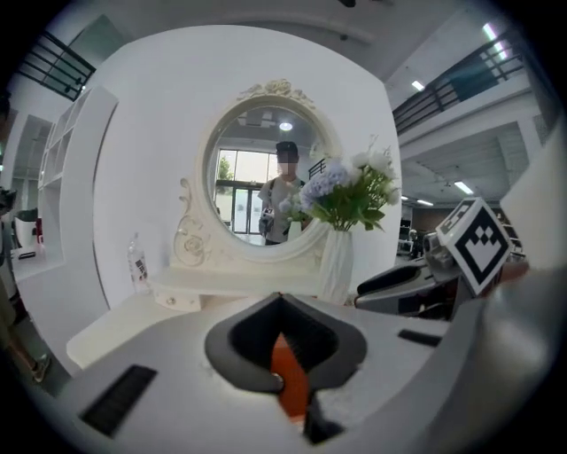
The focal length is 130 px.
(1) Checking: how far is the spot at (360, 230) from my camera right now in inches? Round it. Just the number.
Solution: 22
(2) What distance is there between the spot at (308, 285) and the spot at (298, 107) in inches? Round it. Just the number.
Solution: 26
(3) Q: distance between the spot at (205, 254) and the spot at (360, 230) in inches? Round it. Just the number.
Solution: 25
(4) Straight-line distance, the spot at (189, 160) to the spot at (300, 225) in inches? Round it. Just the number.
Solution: 18
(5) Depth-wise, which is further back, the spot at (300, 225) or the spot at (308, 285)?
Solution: spot at (300, 225)
